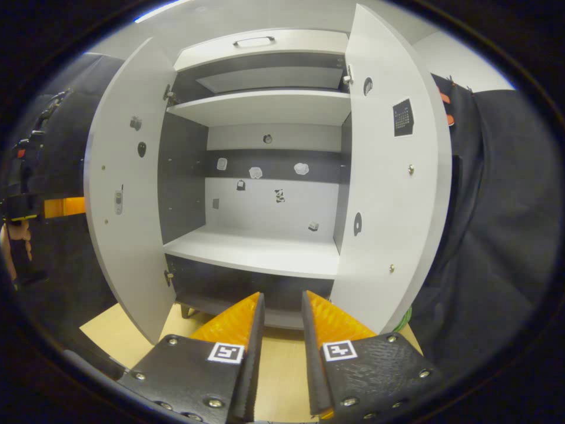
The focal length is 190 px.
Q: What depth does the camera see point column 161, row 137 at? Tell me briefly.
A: Close to 14.9 inches.
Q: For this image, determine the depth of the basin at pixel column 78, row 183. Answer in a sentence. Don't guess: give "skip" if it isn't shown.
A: skip
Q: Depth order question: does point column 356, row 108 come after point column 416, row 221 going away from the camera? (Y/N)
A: Y
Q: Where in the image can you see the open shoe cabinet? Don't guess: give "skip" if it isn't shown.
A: column 262, row 176
